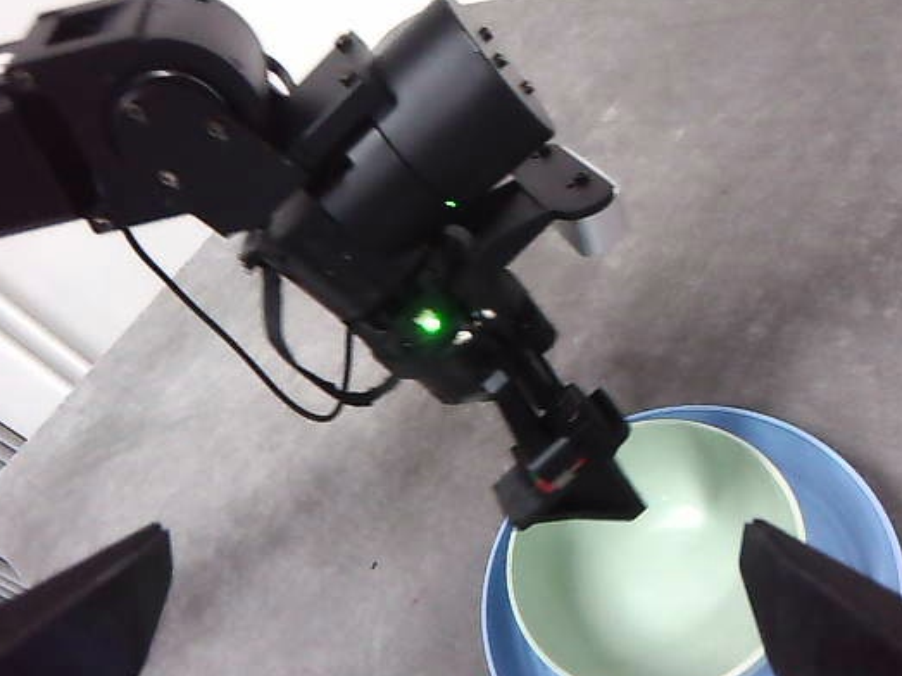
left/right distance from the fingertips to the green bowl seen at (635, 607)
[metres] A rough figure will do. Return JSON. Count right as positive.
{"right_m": 0.09}
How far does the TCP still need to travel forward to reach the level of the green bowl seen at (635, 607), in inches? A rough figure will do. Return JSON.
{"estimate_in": 9}
